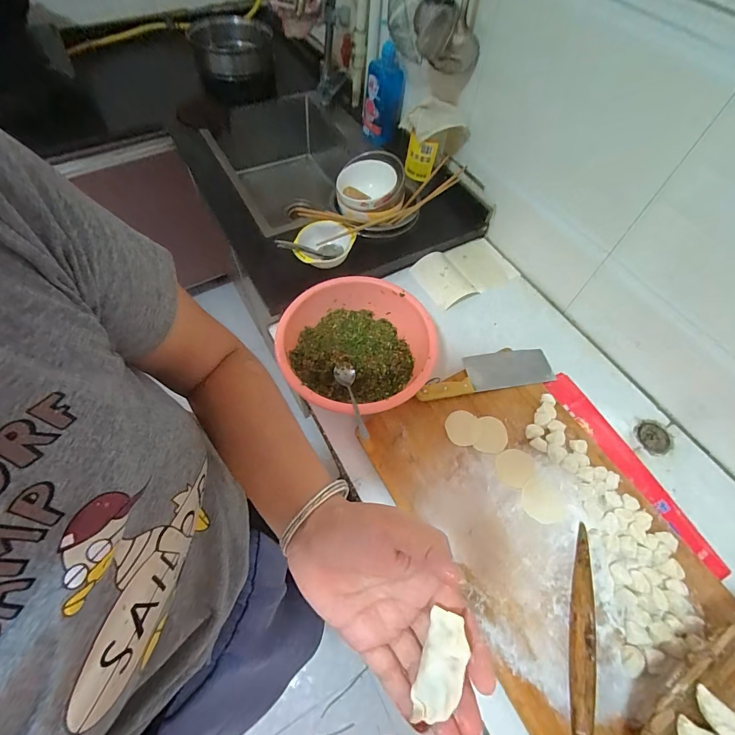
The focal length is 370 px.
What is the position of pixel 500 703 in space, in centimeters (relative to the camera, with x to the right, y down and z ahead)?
(19.3, 48.6, 53.4)

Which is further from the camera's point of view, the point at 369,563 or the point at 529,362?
the point at 529,362

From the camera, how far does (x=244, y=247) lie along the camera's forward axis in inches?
42.95

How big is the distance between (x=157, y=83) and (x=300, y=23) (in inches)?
18.24

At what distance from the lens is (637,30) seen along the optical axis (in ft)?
1.994

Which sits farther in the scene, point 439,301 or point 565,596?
point 439,301

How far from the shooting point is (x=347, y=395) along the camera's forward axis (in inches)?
27.19

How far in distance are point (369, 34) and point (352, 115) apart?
200 millimetres

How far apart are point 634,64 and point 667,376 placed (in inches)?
22.32

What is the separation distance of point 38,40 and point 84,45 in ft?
0.474

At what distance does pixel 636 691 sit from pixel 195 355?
70.1 cm

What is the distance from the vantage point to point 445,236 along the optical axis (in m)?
0.877

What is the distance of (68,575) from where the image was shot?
0.192 metres

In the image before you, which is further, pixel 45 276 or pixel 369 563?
pixel 369 563

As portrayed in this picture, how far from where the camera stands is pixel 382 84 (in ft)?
3.129

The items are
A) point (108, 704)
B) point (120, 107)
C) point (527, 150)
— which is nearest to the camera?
point (108, 704)

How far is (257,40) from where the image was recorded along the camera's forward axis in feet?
4.039

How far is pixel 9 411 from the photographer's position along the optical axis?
17.1cm

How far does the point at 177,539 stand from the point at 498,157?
39.47 inches

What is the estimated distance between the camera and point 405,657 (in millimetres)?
232

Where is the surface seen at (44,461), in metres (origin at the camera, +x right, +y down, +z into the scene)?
(-0.163, 0.048, 0.186)

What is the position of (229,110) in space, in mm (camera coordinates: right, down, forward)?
(-434, -810, 1163)

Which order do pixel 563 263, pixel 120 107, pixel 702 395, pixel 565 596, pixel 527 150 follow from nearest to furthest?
pixel 565 596 < pixel 702 395 < pixel 527 150 < pixel 563 263 < pixel 120 107
